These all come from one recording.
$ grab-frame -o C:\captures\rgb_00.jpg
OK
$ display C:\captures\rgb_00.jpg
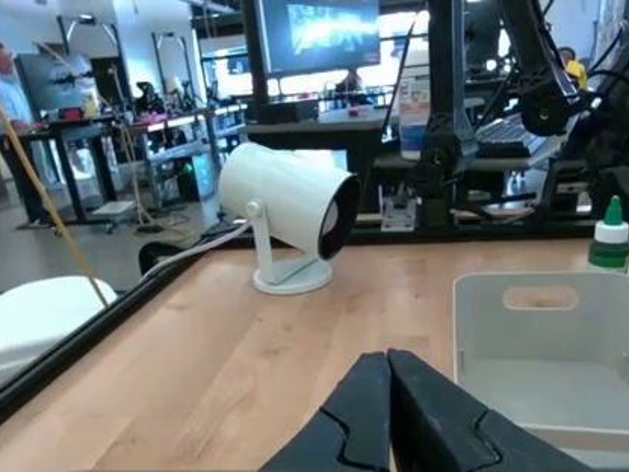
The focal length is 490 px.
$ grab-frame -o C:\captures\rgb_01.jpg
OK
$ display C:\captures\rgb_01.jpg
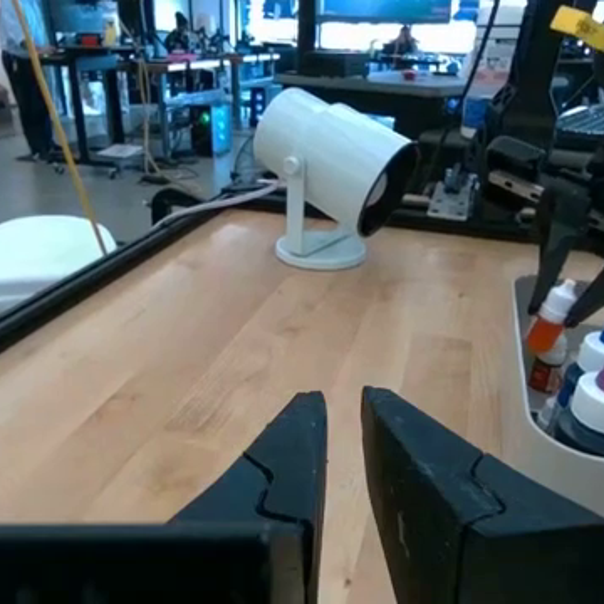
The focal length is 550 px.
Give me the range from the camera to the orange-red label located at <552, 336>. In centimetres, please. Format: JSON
{"result_cm": 33.1}
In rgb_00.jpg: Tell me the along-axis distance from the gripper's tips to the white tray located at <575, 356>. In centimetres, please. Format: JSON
{"result_cm": 25.8}
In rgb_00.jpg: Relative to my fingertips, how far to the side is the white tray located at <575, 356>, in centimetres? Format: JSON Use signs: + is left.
{"left_cm": -18.5}
